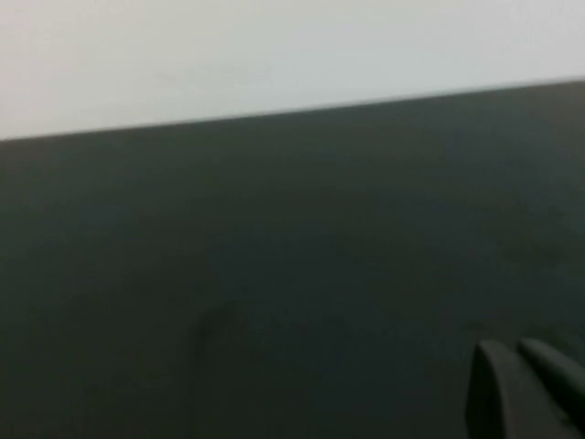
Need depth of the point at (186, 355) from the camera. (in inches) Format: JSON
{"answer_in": 13.5}
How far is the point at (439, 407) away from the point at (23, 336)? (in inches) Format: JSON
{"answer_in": 10.6}
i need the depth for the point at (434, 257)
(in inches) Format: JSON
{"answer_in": 16.0}
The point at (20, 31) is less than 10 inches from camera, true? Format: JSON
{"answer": false}
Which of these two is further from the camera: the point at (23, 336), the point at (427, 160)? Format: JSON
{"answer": "point at (427, 160)"}
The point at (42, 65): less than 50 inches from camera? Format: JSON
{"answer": true}
